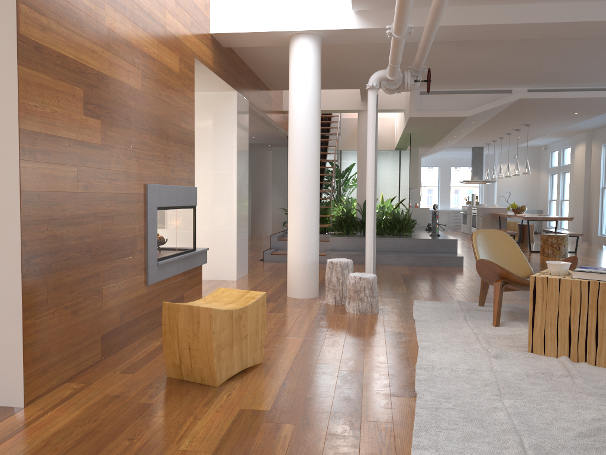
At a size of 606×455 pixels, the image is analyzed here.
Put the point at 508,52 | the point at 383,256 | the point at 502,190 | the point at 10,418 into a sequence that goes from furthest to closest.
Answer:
the point at 502,190
the point at 383,256
the point at 508,52
the point at 10,418

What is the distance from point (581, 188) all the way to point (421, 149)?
4.08 meters

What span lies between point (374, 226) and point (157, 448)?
12.1 feet

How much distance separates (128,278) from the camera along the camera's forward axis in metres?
3.52

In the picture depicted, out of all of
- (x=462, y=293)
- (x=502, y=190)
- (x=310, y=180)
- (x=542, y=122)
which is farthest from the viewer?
(x=502, y=190)

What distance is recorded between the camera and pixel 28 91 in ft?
8.12

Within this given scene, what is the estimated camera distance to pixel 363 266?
788 cm

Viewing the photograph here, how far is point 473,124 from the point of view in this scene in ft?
31.8

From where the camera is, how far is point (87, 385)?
2791mm

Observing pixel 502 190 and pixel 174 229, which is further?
pixel 502 190

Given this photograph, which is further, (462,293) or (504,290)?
(462,293)

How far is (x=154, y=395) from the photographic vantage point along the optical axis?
2.66 meters

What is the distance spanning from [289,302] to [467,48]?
3.47 meters

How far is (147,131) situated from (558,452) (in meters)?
3.16

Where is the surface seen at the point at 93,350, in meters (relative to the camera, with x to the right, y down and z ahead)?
(-1.24, 0.73, 3.10)

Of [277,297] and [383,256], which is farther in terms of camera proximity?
[383,256]

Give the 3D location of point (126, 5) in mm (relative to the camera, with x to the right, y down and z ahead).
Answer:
(-1156, -1454, 3434)

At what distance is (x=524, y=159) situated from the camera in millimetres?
16785

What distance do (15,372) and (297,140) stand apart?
11.2 ft

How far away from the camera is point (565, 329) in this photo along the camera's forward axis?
3.28 metres

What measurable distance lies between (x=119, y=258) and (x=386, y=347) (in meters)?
1.87

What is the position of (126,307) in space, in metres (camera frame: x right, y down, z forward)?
(-1.18, 0.54, 3.51)

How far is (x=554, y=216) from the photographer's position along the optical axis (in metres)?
10.3
